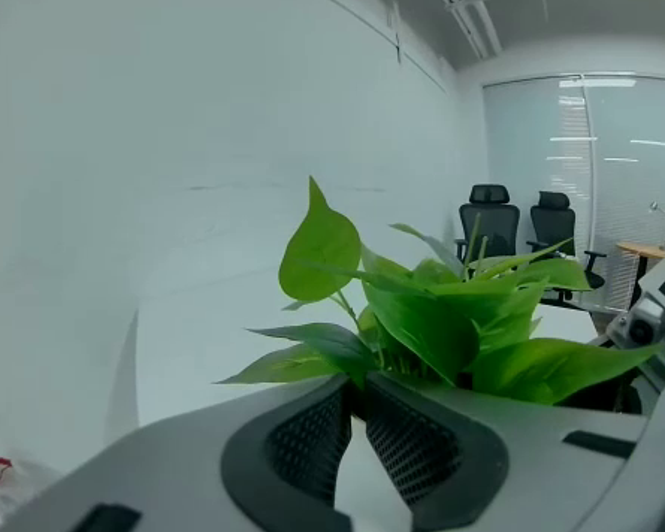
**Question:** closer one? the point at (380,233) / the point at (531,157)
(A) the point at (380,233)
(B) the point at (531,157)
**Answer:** (A)

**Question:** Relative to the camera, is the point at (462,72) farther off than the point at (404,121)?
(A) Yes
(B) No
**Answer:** (A)

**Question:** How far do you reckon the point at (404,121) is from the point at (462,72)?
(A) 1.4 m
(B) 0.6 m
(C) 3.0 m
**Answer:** (A)

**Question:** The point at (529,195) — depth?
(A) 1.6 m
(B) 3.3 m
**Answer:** (A)

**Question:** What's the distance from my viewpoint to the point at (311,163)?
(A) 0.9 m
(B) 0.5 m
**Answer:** (A)

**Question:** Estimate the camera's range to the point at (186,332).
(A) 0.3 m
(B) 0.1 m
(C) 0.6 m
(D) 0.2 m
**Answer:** (C)

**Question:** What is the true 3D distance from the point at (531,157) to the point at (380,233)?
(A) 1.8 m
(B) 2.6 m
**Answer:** (A)

